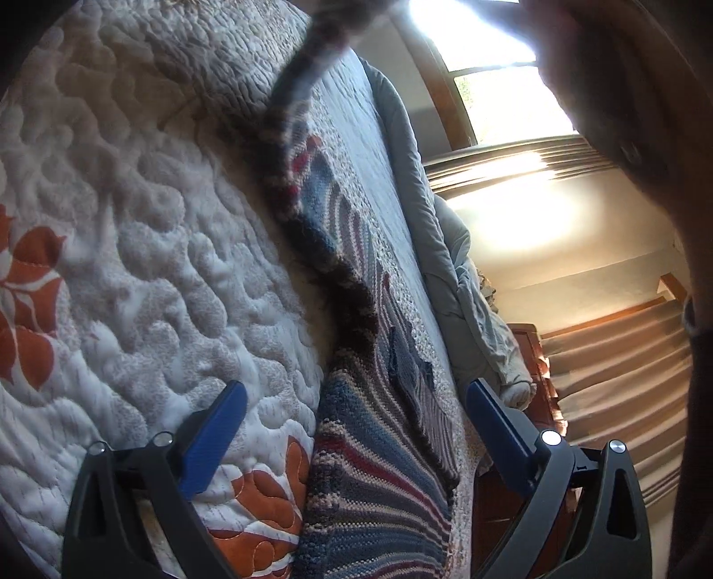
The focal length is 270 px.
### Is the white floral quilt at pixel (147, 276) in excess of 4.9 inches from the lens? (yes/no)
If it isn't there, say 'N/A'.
no

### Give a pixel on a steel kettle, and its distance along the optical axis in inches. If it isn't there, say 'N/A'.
N/A

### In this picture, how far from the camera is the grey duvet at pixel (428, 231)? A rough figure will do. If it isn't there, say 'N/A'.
37 inches

